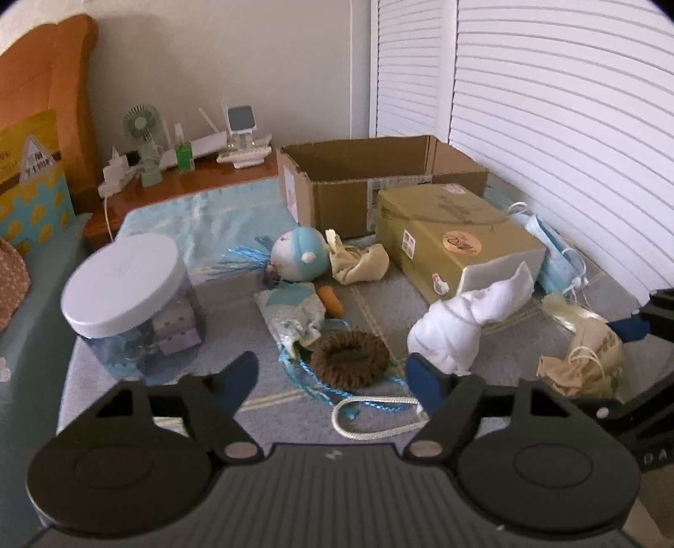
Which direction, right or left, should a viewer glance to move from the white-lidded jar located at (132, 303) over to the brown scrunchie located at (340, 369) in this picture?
right
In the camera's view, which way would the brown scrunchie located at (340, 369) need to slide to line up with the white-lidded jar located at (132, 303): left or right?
left
